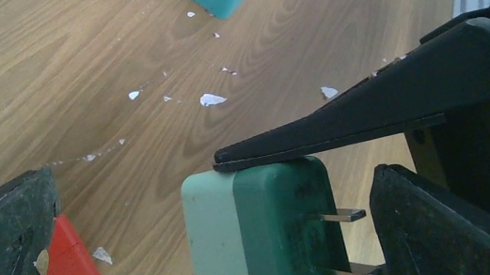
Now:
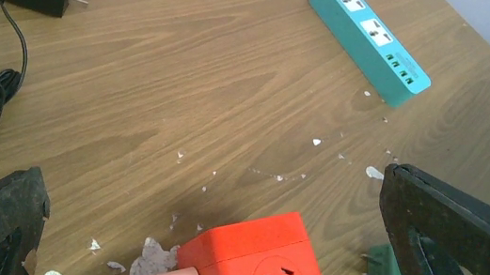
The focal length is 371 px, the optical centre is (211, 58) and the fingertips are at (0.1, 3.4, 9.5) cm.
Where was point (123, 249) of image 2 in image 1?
out of view
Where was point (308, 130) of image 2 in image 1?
[122, 86]
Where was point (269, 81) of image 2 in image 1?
[60, 48]
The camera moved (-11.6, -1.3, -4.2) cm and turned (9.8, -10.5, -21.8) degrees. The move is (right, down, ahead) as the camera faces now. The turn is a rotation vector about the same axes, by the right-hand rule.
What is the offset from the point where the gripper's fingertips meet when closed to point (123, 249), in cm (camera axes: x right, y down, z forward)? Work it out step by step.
In image 1: out of view, so can't triangulate
Depth by eye ≈ 21.6 cm
Right of the camera ≈ -5.2 cm
Down from the camera ≈ 11.3 cm
Offset = (right, down, depth) − fingertips = (-5.2, 11.3, 21.6) − (0.1, 3.4, 9.5) = (-5.3, 7.9, 12.1) cm
Between the fingers? no
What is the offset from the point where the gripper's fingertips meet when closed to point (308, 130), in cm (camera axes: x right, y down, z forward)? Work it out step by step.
In image 1: (122, 86)
Lens distortion: small
With the camera's turn undone = (122, 86) rotated by (-9.8, 10.5, 21.8) degrees = (173, 126)
Disparity in x = 173 − 308 = -135 px
Pixels from centre = 173 − 211 = -38 px
Depth = (focal length × move right − pixels from centre × move ahead) ÷ disparity = (371 × (-11.6) − (-38) × (-4.2)) ÷ (-135) = (-4303.6 − 159.6) ÷ (-135) = -4463.2 ÷ (-135) = 33.1 cm
Right of the camera = (x − centre x) × depth ÷ focal length = (308 − 211) × 33.1 ÷ 371 = 8.7 cm
Down from the camera = (y − centre y) × depth ÷ focal length = (130 − 58) × 33.1 ÷ 371 = 6.4 cm
Offset = (right, down, depth) − fingertips = (8.7, 6.4, 33.1) − (0.1, 3.4, 9.5) = (8.6, 3.0, 23.6) cm
Between the fingers? no
